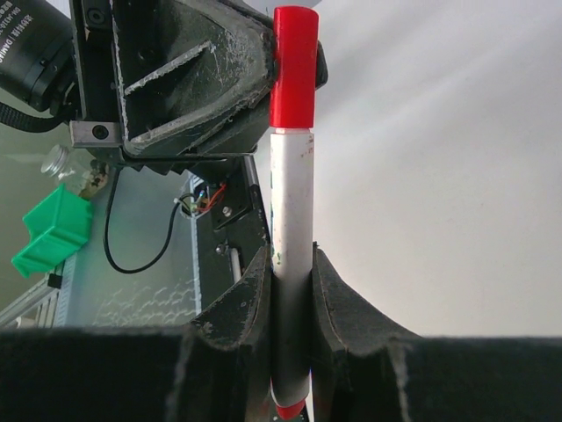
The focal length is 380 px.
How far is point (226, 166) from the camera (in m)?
0.569
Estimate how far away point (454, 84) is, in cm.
42.2
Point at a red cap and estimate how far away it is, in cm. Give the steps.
Pixel: (295, 19)
Edge pixels: (279, 66), (316, 68)
Apparent span = √((316 − 279)² + (68 − 66)²) = 37 px
Physical span ≈ 1.0 cm
Distance = focal length × physical span ÷ apparent span = 380 × 1.0 ÷ 37 = 10.3 cm
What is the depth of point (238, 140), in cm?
14.4
